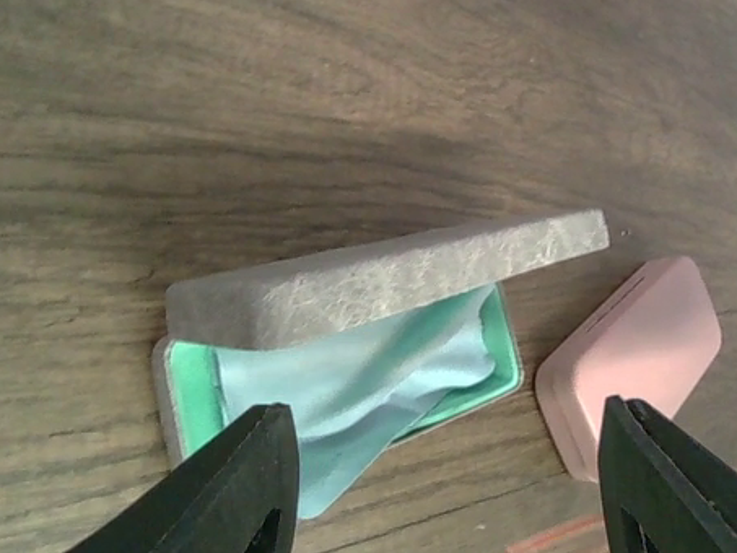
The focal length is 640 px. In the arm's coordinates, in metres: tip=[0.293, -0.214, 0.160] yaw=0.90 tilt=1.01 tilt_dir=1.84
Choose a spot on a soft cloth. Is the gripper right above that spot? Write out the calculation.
Soft cloth: pixel (358, 387)
Spot straight below the gripper: (123, 428)
Error right in the image ≈ 0.086 m
Error up in the image ≈ 0.014 m
Image right, in the arm's axes = (cos(yaw), sin(yaw)) = (cos(0.90), sin(0.90)) = (0.622, 0.783)
Image up, in the arm's axes = (-sin(yaw), cos(yaw)) = (-0.783, 0.622)
Move = error right · image right + error up · image up = 0.086 · (0.622, 0.783) + 0.014 · (-0.783, 0.622) = (0.043, 0.076) m
Goal = tip + move = (0.293, -0.214) + (0.043, 0.076) = (0.336, -0.138) m
Distance to move = √(0.043² + 0.076²) = 0.087 m
Lined up (within 0.02 m)? 0.087 ≥ 0.02, so no
